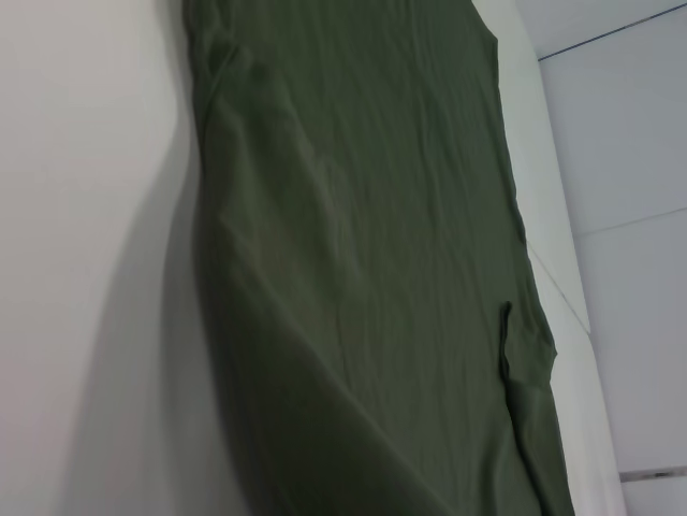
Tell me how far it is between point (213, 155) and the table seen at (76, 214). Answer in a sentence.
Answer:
The distance of point (213, 155) from the table seen at (76, 214) is about 6.5 cm.
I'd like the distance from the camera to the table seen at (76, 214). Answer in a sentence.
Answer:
Along the camera's viewing axis, the table seen at (76, 214) is 17.6 cm out.
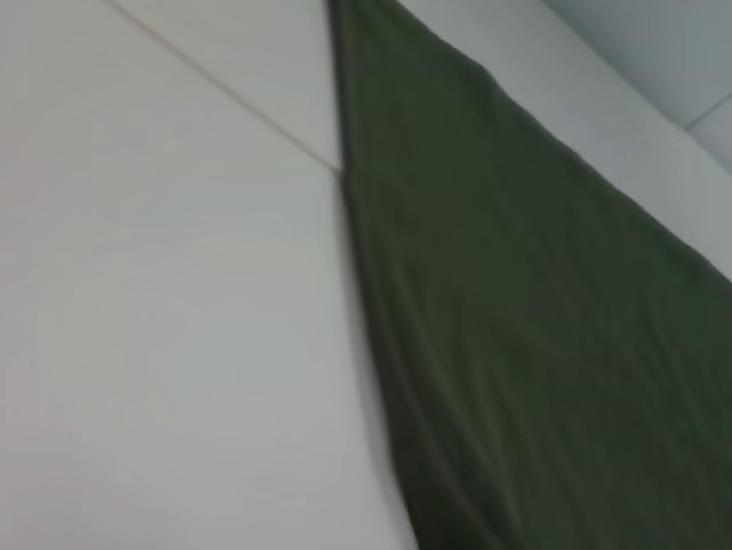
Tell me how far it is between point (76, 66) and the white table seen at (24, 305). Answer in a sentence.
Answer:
The distance of point (76, 66) from the white table seen at (24, 305) is about 11.7 cm.
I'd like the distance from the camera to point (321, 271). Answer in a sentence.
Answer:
Along the camera's viewing axis, point (321, 271) is 37.2 cm out.
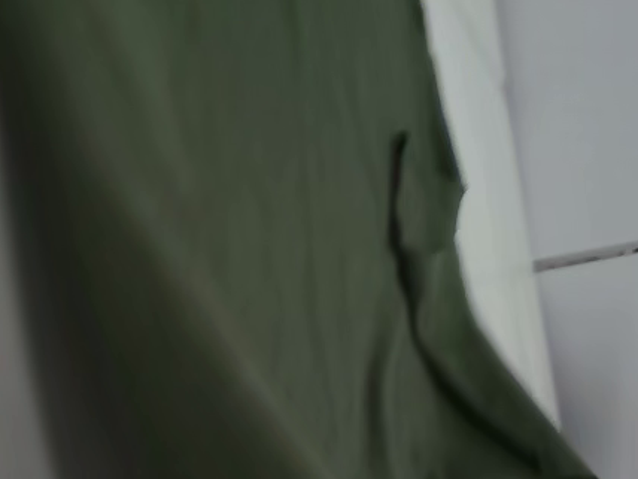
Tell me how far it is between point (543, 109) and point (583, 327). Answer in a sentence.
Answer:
The distance of point (543, 109) from point (583, 327) is about 25.4 cm.
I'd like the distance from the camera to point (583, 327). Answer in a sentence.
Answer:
Along the camera's viewing axis, point (583, 327) is 98.0 cm out.
